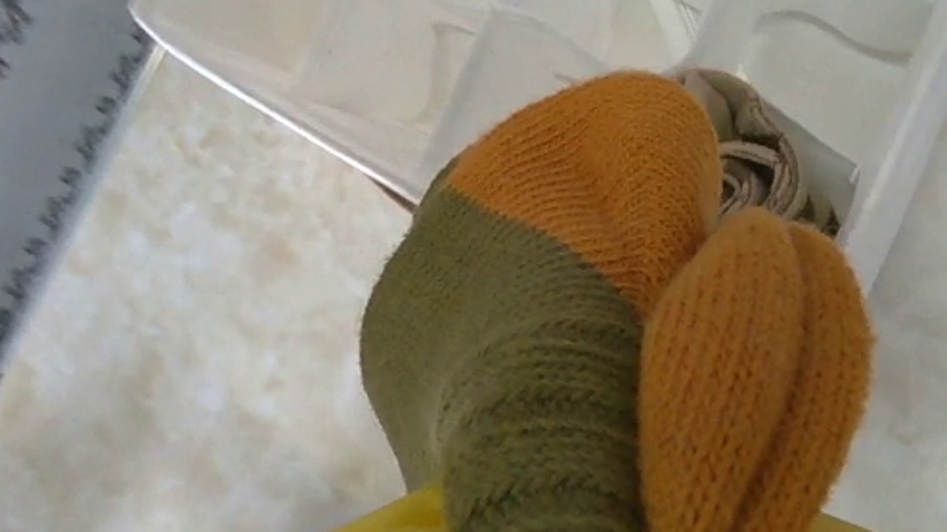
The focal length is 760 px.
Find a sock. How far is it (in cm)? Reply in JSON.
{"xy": [756, 339], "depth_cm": 6.7}
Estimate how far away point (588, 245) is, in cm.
8.4
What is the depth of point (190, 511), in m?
0.42
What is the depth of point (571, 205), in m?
0.09
